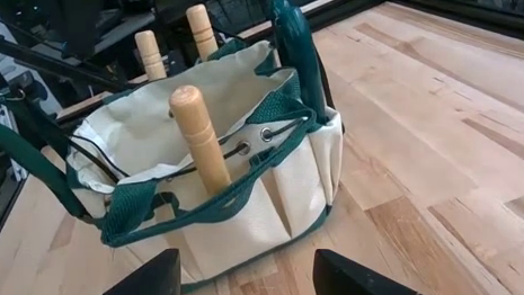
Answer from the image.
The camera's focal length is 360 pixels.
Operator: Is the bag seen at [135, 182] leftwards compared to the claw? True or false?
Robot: True.
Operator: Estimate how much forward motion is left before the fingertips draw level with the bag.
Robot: Estimated 12.7cm.
